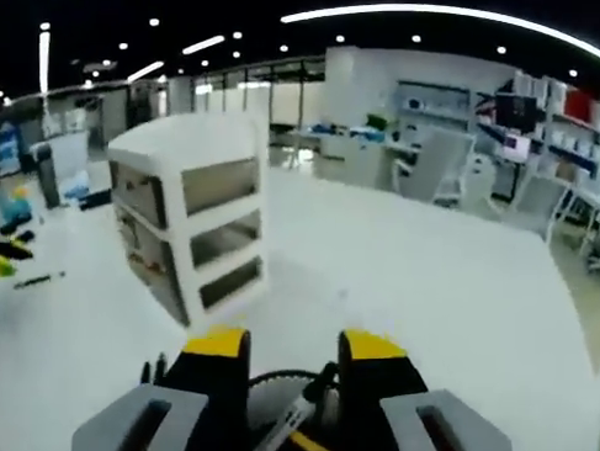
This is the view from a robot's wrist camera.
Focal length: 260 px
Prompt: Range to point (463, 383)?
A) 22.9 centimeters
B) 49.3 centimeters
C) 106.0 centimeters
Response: A) 22.9 centimeters

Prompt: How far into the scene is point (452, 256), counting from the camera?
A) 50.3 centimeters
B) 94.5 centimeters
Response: A) 50.3 centimeters

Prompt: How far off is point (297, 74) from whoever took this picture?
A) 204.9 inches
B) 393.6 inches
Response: A) 204.9 inches

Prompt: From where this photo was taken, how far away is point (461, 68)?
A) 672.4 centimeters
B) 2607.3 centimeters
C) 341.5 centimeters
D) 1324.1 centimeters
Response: C) 341.5 centimeters

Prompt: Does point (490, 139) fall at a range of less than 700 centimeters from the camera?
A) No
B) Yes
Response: B) Yes

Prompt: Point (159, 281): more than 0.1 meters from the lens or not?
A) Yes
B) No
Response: A) Yes

